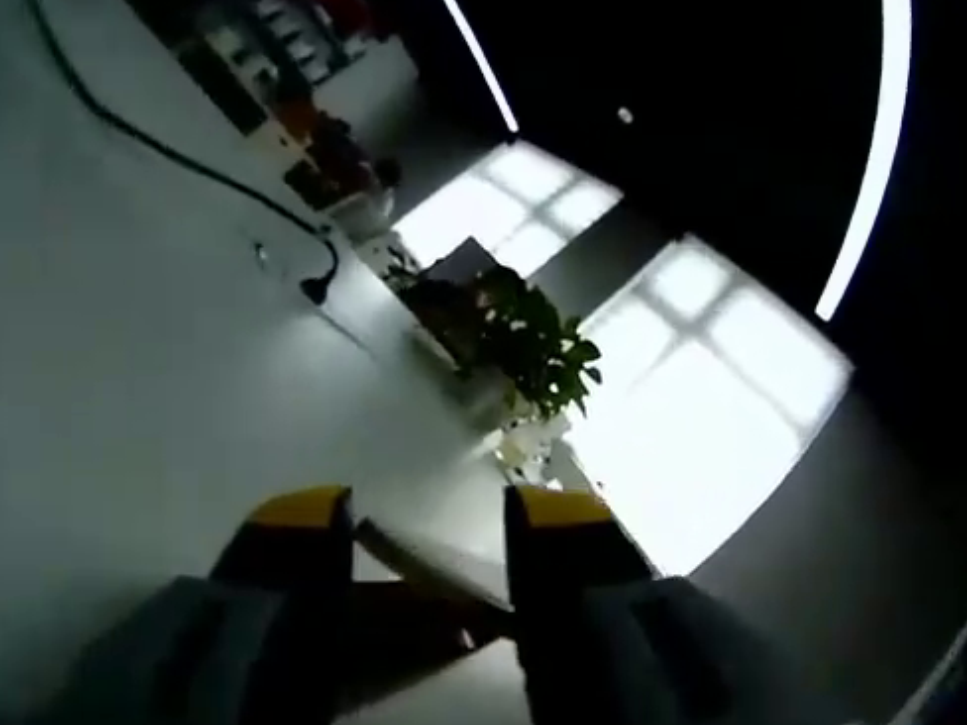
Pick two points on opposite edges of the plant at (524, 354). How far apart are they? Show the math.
True span: about 20.6 cm
Edges: (505, 376), (560, 315)
Span in pixels = sqrt((560 - 505)^2 + (376 - 315)^2) = 82 px
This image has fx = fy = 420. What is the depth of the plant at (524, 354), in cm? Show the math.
Distance = focal length * true span / span in pixels = 420 * 20.6 / 82 = 105.5 cm
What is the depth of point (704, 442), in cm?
194.6
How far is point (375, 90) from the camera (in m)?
4.545
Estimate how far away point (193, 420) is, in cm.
16.5
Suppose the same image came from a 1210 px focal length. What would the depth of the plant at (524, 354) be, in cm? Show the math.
Distance = focal length * true span / span in pixels = 1210 * 20.6 / 82 = 304.0 cm
